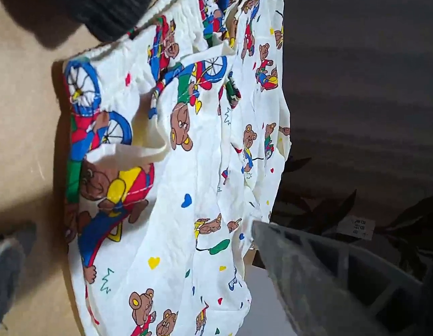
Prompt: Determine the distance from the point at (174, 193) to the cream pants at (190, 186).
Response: ~1.5 cm

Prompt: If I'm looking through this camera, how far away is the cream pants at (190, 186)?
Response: ~19.6 cm

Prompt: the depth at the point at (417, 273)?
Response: ~124.3 cm

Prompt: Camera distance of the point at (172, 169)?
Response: ~17.6 cm

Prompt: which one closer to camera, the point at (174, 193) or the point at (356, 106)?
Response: The point at (174, 193)

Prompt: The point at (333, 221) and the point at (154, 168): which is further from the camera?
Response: The point at (333, 221)

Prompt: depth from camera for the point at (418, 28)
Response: ~91.7 cm

